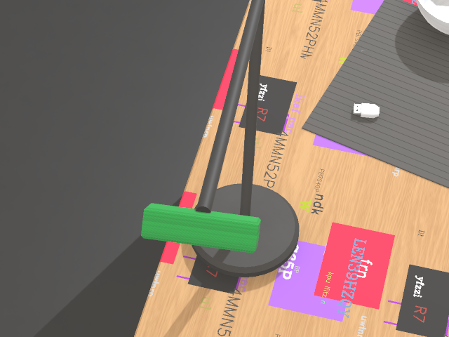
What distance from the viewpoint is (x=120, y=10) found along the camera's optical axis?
106.11 inches

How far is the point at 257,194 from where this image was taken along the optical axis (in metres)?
1.56

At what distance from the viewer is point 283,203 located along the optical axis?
1554mm

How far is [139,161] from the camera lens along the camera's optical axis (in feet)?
8.07

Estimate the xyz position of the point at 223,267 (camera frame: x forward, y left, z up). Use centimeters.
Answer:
(150.4, 0.1, -10.9)

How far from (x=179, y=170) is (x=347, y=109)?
82.2 centimetres

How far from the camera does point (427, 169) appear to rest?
160.8 centimetres

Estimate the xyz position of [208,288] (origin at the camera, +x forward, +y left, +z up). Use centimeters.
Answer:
(150.4, 1.8, -13.3)

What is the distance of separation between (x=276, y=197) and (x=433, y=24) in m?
0.33

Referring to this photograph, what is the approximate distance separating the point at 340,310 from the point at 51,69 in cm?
124.8

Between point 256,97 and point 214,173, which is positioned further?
point 256,97

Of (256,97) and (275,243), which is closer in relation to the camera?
(256,97)

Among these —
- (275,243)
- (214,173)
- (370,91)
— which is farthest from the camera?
(370,91)

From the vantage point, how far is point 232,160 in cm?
161.5

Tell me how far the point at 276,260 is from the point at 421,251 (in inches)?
6.58

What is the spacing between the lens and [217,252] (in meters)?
1.51

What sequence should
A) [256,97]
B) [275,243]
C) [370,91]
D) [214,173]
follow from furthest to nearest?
[370,91]
[275,243]
[256,97]
[214,173]

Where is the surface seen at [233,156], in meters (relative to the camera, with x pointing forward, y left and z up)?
(1.618, -0.011, 0.014)

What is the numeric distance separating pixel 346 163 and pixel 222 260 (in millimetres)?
212

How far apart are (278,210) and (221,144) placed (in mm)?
428

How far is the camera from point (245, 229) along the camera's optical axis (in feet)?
3.46

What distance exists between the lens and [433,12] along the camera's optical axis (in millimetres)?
1760

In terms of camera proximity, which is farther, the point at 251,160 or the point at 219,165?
the point at 251,160
